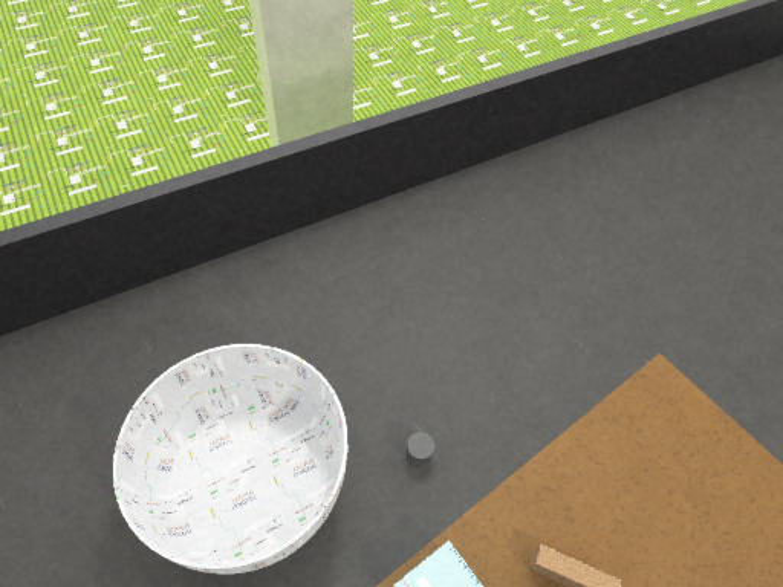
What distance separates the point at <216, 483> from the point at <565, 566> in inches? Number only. 13.7
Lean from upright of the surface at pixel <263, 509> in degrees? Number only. 90
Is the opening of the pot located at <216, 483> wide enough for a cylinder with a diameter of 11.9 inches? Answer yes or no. no
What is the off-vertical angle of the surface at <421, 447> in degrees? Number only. 89
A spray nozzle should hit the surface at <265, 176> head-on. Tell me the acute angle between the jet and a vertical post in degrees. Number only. 90
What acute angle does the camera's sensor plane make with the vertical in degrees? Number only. 56
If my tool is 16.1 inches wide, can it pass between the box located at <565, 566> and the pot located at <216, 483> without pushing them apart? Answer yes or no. no
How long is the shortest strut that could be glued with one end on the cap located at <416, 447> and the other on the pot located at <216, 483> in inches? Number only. 2.7
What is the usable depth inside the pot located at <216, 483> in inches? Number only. 3.7
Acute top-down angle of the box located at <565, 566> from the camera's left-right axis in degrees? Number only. 23
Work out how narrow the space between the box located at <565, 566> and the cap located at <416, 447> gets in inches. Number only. 5.2
